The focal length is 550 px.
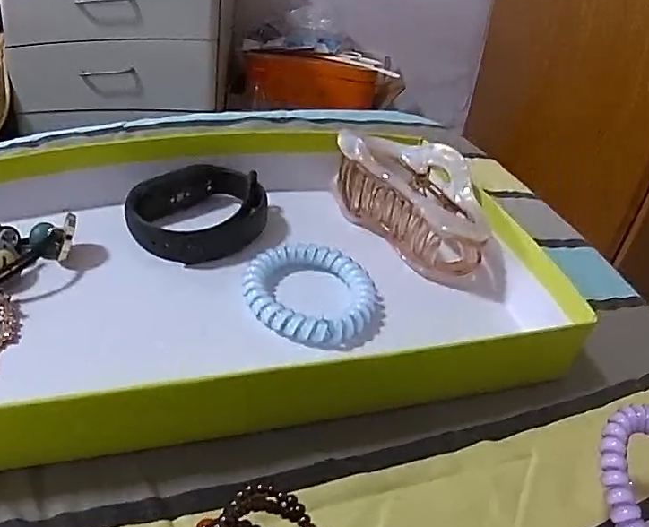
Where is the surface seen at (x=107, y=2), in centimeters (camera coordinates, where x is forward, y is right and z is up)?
(82.9, -33.5, 47.3)

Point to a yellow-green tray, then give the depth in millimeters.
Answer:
(178,428), 148 millimeters

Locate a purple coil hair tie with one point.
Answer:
(640, 505)

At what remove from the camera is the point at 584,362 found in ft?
0.758

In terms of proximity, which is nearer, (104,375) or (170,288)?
(104,375)

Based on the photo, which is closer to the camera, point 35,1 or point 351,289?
point 351,289

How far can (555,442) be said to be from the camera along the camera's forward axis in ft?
0.620

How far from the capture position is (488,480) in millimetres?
169

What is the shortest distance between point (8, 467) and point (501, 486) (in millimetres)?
158

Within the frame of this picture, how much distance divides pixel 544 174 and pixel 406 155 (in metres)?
0.810

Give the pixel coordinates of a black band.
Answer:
(196, 211)

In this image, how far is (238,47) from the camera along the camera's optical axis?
3.953 ft

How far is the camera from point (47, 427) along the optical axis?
12.8cm

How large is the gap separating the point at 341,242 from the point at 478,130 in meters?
1.216

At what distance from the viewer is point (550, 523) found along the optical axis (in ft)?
0.525

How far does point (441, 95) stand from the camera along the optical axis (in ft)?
4.751

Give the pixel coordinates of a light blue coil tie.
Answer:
[313, 296]

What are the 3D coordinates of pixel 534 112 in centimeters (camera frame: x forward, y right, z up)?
(103.1, 42.6, 31.9)

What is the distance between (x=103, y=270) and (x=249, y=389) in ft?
0.334

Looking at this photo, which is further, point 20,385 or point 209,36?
point 209,36

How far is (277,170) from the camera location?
0.284 m

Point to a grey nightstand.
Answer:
[116, 43]
